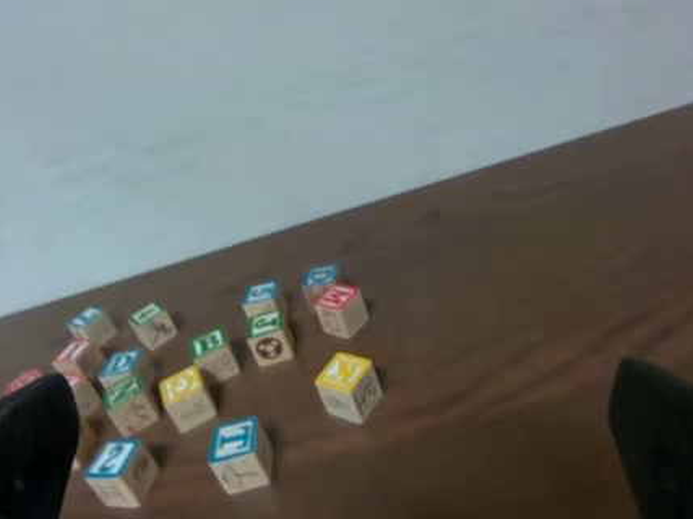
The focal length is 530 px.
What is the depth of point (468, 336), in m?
0.39
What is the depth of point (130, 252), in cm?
64.7
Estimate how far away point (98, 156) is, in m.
0.59
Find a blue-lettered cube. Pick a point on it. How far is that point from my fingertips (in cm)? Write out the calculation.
Where the fingertips would meet: at (329, 418), depth ~ 9.5 cm
Blue-lettered cube: at (120, 472), depth ~ 32.9 cm
Ahead = object depth - fingertip depth = 32.9 - 9.5 = 23.4 cm
Right of the fingertips ~ -13.2 cm
Down from the fingertips ~ 12.1 cm
Straight-line distance = sqrt(ahead**2 + right**2 + down**2) = sqrt(23.4**2 + (-13.2)**2 + 12.1**2) = 29.5 cm
